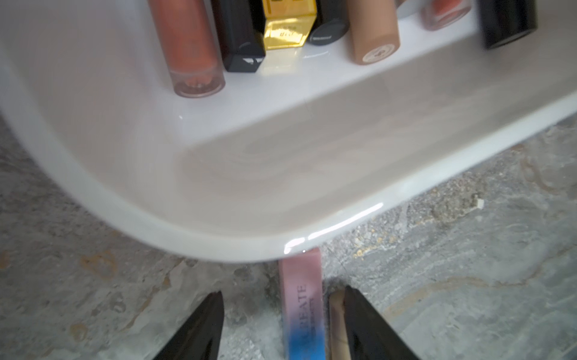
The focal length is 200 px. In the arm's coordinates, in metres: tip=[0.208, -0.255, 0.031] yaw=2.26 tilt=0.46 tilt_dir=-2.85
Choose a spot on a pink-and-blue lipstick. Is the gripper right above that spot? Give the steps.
Pink-and-blue lipstick: at (300, 299)
Going straight down, the gripper lands at: (282, 296)
Gap right in the image ≈ 0.009 m
Gap up in the image ≈ -0.002 m
Image right, in the arm's axes = (cos(yaw), sin(yaw)) = (cos(2.26), sin(2.26)) = (-0.636, 0.772)
Image up, in the arm's axes = (-sin(yaw), cos(yaw)) = (-0.772, -0.636)
Move = gap right × image right + gap up × image up = 0.009 × (-0.636, 0.772) + (-0.002) × (-0.772, -0.636) = (-0.004, 0.008) m
Target = tip + move = (0.208, -0.255) + (-0.004, 0.008) = (0.204, -0.247) m
Length of the move = √((-0.004)² + 0.008²) = 0.009 m
Lined up (within 0.02 m)? 0.009 < 0.02, so yes
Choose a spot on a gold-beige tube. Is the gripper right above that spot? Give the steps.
Gold-beige tube: at (336, 314)
Going straight down, the gripper lands at: (282, 296)
Gap right in the image ≈ 0.031 m
Gap up in the image ≈ -0.017 m
Image right, in the arm's axes = (cos(yaw), sin(yaw)) = (cos(2.26), sin(2.26)) = (-0.636, 0.772)
Image up, in the arm's axes = (-sin(yaw), cos(yaw)) = (-0.772, -0.636)
Move = gap right × image right + gap up × image up = 0.031 × (-0.636, 0.772) + (-0.017) × (-0.772, -0.636) = (-0.007, 0.035) m
Target = tip + move = (0.208, -0.255) + (-0.007, 0.035) = (0.201, -0.220) m
Length of the move = √((-0.007)² + 0.035²) = 0.036 m
Lined up (within 0.02 m)? 0.036 ≥ 0.02, so no
